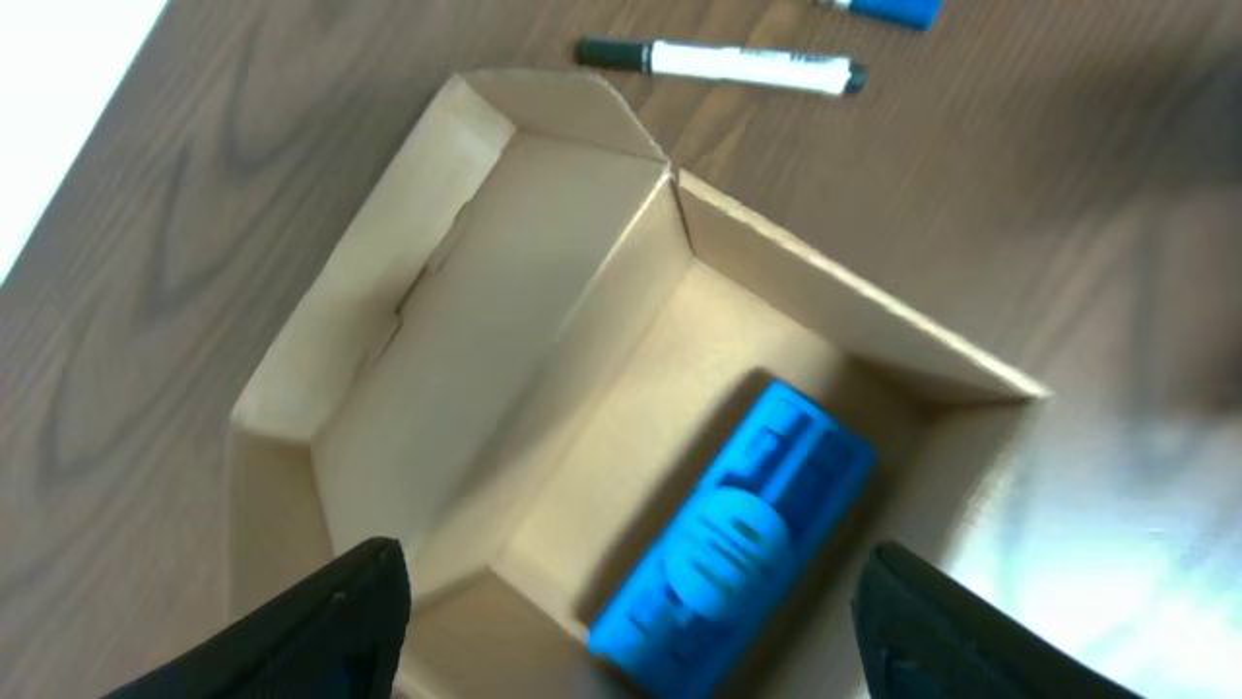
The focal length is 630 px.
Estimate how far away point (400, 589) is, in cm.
9.5
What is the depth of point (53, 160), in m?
0.373
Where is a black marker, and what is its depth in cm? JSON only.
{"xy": [821, 74], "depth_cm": 28.9}
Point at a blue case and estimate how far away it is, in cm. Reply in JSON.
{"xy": [684, 618], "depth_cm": 26.4}
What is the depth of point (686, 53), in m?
0.303
